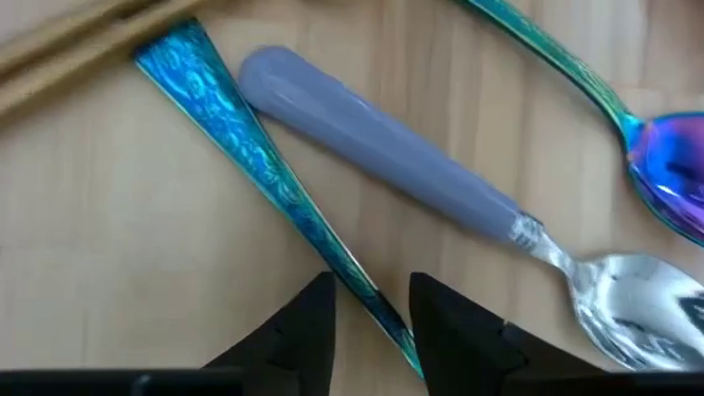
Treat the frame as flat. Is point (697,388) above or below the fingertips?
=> Below
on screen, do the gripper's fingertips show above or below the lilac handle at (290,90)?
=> Below
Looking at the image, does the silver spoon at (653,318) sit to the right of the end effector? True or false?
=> True
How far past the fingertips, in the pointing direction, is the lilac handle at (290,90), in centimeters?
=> 1.7 cm
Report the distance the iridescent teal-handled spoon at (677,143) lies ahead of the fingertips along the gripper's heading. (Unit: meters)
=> 0.023 m
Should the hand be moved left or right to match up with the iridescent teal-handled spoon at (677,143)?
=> Right
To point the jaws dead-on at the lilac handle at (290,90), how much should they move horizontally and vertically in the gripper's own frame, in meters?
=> 0.025 m left, then 0.051 m up
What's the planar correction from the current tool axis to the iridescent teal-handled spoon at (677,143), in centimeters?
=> 9.1 cm right, then 3.6 cm up
